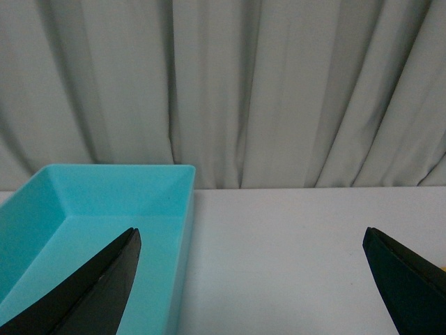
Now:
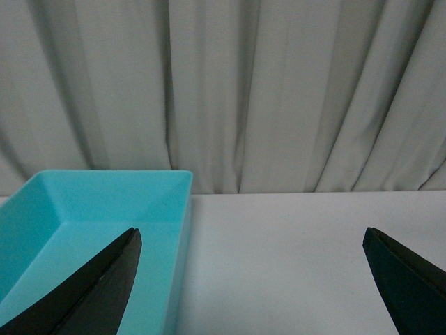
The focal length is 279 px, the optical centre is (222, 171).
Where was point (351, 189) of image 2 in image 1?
[351, 184]
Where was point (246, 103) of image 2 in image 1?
[248, 99]
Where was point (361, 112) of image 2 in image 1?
[361, 108]
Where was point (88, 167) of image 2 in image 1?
[92, 162]
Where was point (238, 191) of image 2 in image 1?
[240, 186]
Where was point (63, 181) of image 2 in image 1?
[68, 175]
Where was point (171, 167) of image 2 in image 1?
[174, 162]
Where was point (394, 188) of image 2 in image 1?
[393, 184]
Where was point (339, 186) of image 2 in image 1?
[339, 182]
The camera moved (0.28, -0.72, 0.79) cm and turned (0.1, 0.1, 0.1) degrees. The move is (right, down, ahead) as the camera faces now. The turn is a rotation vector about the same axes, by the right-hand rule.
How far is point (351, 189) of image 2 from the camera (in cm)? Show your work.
Match in image 1: (351, 184)
Lens distortion: small
With the camera's turn undone = (351, 184) rotated by (-0.1, -0.1, -0.1) degrees = (350, 184)
Disparity in y = 184 − 189 = -5 px, too small to triangulate
Depth ≈ 55.1 cm
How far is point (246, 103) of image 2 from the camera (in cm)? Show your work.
Match in image 1: (248, 99)
Lens distortion: small
With the camera's turn undone = (248, 99) rotated by (-0.1, -0.1, -0.1) degrees = (247, 99)
Disparity in y = 99 − 103 = -4 px, too small to triangulate
Depth ≈ 44.0 cm
